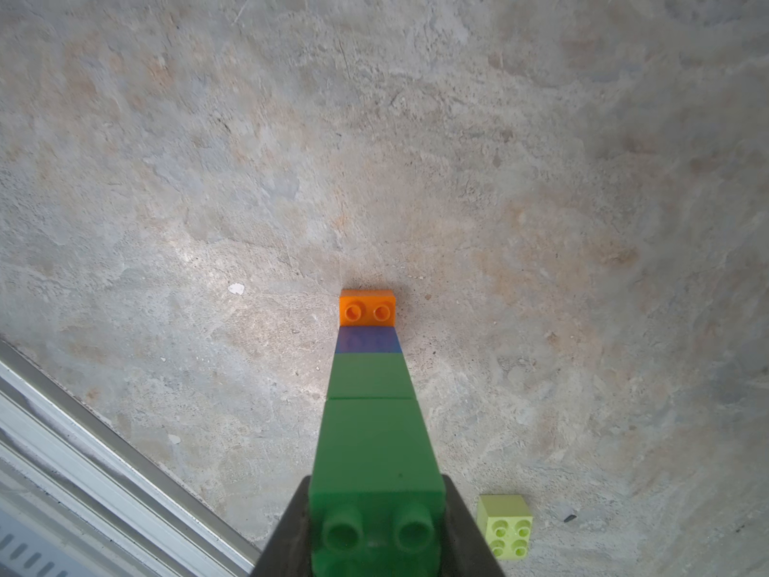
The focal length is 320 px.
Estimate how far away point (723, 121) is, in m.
0.185
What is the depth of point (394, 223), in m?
0.192
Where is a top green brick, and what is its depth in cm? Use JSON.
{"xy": [376, 445], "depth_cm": 8.7}
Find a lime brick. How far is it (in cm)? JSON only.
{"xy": [504, 525], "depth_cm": 22.2}
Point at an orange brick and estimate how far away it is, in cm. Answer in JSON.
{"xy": [368, 308], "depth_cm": 18.5}
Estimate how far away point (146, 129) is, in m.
0.176
